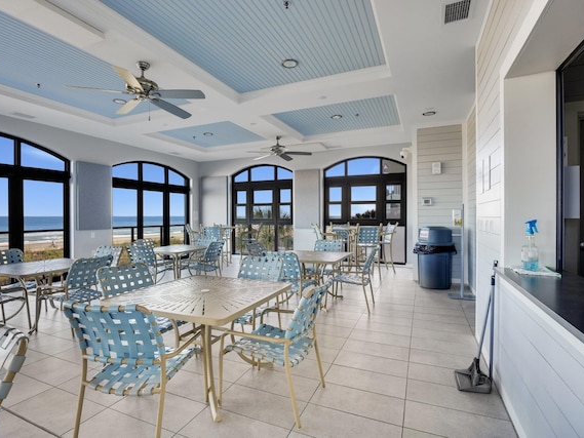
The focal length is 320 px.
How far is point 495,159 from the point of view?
2.57 meters

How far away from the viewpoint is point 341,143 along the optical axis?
8188mm

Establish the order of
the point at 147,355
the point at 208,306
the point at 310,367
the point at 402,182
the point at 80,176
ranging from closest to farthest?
the point at 147,355 < the point at 208,306 < the point at 310,367 < the point at 80,176 < the point at 402,182

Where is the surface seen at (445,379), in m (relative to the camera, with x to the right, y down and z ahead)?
(1.24, 1.29, 2.59)

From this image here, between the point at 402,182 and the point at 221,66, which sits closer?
the point at 221,66

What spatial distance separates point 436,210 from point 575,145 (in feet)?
12.7

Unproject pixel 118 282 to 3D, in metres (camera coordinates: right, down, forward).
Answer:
(-1.47, 0.54, 2.65)

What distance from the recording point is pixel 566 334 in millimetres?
1266

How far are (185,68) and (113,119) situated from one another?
321 cm

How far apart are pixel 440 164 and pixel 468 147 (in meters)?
0.60

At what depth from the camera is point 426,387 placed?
2.46 metres

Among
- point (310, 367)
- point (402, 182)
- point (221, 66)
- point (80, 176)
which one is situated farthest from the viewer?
point (402, 182)

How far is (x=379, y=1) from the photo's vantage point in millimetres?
2680

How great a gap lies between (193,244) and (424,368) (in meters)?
5.53

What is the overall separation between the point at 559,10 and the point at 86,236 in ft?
26.2

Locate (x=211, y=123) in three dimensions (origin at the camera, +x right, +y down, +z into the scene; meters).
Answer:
(-1.64, -1.95, 6.43)

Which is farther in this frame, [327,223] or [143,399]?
[327,223]

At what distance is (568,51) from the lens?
1968 mm

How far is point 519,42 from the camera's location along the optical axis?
6.45 feet

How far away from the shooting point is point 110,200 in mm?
7440

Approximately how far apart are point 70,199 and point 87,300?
159 inches

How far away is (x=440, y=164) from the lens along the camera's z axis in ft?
19.7

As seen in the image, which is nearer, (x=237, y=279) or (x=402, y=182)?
(x=237, y=279)
